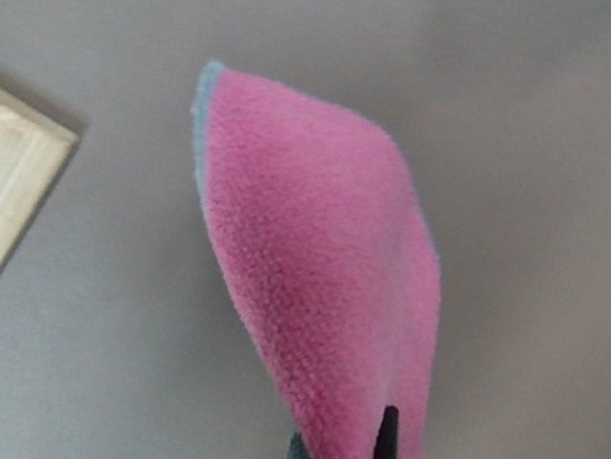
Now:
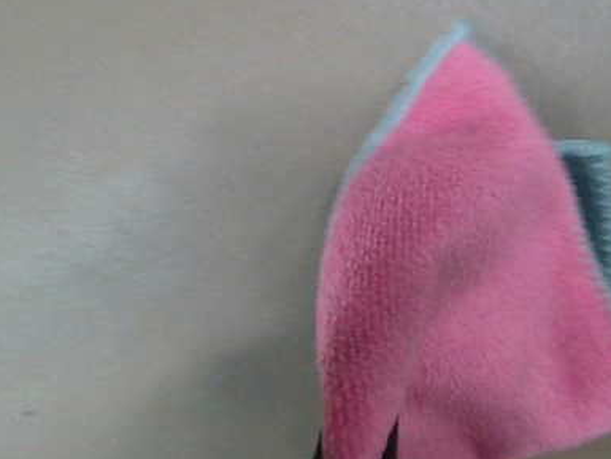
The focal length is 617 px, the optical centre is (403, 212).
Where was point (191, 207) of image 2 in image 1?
out of view
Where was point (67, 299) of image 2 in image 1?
[244, 42]
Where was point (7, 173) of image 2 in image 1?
out of view
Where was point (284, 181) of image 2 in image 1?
out of view
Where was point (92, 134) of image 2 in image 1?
out of view
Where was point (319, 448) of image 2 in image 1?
on the gripper
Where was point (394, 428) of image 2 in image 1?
on the gripper
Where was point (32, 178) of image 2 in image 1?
out of view
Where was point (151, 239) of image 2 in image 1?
out of view
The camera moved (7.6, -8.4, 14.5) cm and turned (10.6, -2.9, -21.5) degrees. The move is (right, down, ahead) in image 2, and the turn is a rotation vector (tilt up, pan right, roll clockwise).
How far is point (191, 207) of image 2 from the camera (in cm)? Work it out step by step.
In image 1: out of view, so can't triangulate
Depth by eye ≈ 20.3 cm
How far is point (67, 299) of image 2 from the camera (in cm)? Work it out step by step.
In image 1: (244, 42)
Lens distortion: small
With the camera's turn undone = (244, 42) rotated by (-10.6, 2.9, 21.5) degrees = (331, 121)
Parallax in x = 331 - 67 = 264 px
Pixels from centre = 331 - 403 = -72 px
Depth = (focal length × move right - pixels from centre × move ahead) / parallax = (617 × 7.6 - (-72) × 14.5) / 264 = (4689.2 - (-1044)) / 264 = 5733.2 / 264 = 21.7 cm
